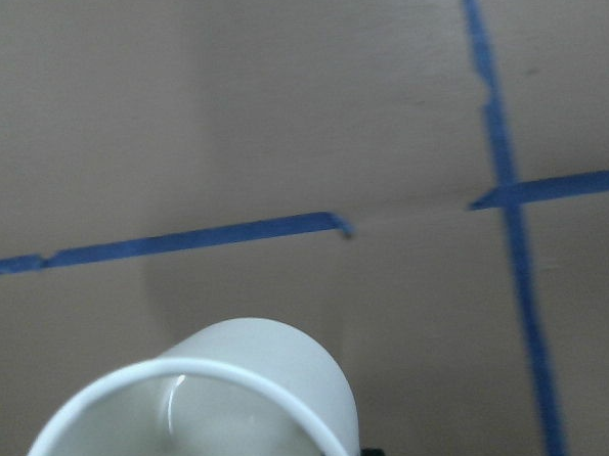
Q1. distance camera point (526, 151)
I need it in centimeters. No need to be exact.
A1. about 23cm

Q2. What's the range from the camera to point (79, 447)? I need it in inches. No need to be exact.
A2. about 6in

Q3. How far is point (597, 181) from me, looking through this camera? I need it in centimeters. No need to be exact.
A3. about 22cm

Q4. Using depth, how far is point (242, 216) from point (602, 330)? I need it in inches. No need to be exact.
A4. about 7in

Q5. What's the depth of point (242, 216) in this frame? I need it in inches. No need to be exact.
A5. about 10in

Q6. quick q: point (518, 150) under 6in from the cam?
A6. nope

